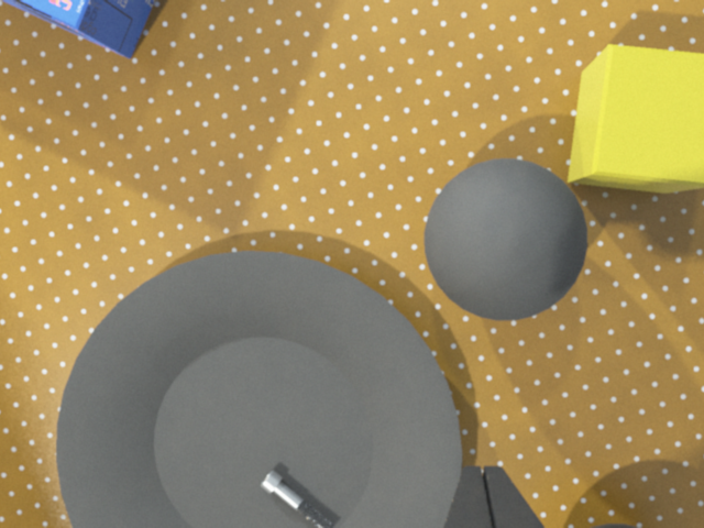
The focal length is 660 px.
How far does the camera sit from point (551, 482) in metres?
0.259

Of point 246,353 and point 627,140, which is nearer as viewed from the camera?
point 627,140

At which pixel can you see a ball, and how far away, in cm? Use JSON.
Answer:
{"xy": [505, 239], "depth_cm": 20.0}

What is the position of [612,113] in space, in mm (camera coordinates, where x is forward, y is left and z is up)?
(209, -85, 49)

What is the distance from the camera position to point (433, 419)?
0.820 ft

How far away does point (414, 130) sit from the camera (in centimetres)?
25.8

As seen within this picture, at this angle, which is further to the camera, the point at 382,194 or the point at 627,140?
the point at 382,194

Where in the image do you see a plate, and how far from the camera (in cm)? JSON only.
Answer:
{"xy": [256, 404], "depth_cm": 26.8}

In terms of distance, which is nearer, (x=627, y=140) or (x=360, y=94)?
(x=627, y=140)

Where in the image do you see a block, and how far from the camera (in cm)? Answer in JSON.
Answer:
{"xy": [647, 120], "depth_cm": 20.8}

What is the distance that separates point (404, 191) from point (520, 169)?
0.197ft

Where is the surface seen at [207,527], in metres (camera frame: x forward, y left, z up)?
(0.273, 0.059, -0.108)

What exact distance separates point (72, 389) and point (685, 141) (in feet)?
0.796

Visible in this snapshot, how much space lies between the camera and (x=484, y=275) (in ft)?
0.673

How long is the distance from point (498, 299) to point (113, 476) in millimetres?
171

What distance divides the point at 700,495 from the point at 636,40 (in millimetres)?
180

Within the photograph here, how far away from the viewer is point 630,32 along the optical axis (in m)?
0.246

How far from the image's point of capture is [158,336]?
0.264m

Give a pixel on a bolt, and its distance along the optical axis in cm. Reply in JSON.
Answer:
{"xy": [294, 499], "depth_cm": 26.2}

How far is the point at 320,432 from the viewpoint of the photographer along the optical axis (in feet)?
0.870

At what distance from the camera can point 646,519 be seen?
0.255 metres
